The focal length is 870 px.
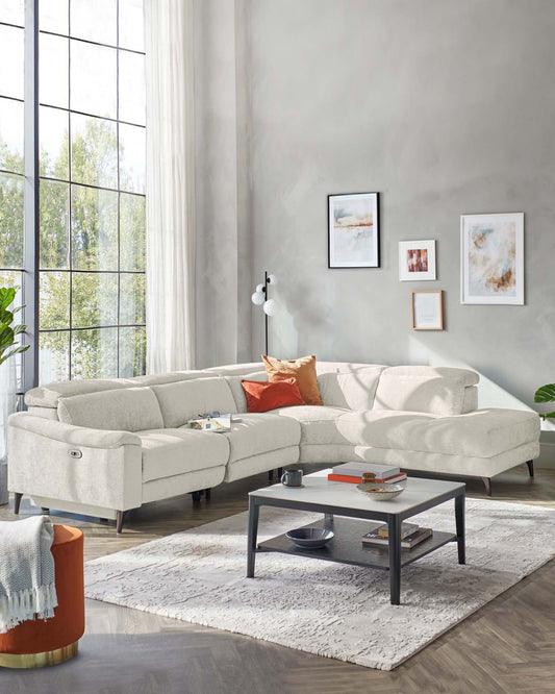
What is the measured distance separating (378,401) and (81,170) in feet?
10.5

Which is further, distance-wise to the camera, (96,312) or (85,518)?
(96,312)

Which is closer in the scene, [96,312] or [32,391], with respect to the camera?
[32,391]

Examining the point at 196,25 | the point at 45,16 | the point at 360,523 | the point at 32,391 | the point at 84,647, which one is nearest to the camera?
the point at 84,647

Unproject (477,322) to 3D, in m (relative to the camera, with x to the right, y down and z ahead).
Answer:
(1.74, -0.21, 7.61)

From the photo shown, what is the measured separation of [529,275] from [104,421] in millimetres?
3730

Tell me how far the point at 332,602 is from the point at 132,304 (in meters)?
4.69

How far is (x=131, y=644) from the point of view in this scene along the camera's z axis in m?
3.61

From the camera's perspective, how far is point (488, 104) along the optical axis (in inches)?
295

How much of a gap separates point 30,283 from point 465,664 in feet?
15.2

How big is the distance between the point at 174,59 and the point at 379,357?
11.3ft

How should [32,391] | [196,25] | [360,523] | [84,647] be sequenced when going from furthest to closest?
1. [196,25]
2. [32,391]
3. [360,523]
4. [84,647]

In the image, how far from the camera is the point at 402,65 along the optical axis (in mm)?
7910

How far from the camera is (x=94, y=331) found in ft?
25.3

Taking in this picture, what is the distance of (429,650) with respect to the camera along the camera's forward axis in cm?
352

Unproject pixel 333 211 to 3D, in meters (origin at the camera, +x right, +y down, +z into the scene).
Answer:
(0.54, -1.29, 8.33)

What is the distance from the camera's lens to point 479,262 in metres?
7.55

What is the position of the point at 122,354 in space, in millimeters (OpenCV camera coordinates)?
(-1429, 72, 8055)

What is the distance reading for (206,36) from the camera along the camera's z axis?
880cm

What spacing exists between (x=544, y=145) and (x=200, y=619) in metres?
5.14

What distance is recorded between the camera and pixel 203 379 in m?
7.03

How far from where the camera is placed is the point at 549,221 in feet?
23.8

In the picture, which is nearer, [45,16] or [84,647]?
[84,647]
